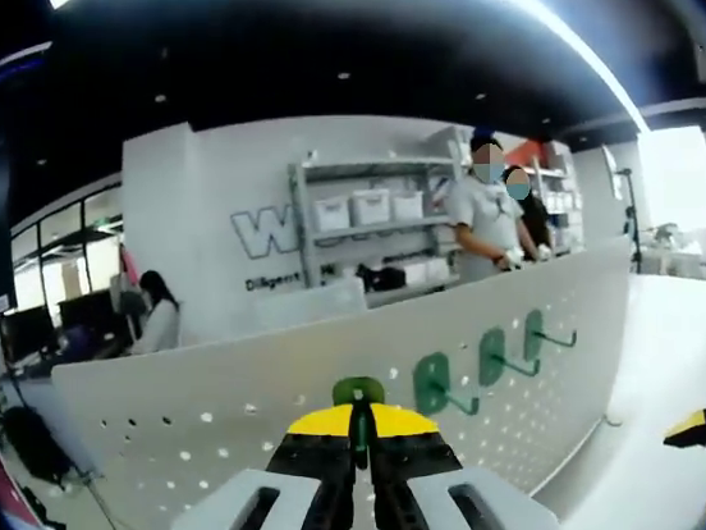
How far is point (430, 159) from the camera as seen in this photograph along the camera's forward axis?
226.4 centimetres

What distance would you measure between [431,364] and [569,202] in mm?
4530

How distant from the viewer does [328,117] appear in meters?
2.517

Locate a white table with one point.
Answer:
(672, 348)

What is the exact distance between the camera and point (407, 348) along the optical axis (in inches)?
5.53

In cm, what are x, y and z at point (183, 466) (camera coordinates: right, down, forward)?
(-10.1, 11.7, 10.3)

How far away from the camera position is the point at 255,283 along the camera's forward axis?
239.4 centimetres

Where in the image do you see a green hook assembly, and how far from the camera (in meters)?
(358,392), 0.113 meters

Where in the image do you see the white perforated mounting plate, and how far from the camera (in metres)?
(262,406), 0.118 metres

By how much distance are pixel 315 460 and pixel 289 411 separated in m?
0.066

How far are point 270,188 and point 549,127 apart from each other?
13.287ft

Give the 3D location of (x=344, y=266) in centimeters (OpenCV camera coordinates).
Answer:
(-7.7, 1.8, 250.5)

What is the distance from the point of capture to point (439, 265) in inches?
102.06

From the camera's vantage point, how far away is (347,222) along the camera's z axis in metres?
2.020

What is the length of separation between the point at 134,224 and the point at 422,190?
9.466ft

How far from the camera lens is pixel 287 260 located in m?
2.490

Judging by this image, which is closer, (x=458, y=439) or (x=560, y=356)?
(x=458, y=439)

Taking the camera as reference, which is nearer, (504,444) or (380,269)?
(504,444)

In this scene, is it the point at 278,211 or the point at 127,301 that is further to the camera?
the point at 278,211

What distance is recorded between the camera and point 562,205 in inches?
120.45
